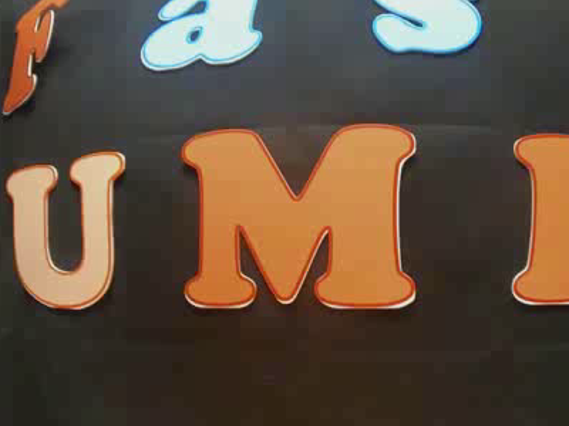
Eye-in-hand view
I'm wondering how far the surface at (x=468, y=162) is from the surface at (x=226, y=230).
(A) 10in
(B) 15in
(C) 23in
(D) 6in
B
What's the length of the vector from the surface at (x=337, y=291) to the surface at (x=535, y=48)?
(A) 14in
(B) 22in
B
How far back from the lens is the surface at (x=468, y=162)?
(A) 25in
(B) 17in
A
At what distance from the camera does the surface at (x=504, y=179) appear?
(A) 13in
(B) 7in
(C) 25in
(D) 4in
C
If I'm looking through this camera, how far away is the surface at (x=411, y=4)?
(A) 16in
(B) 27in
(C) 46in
B
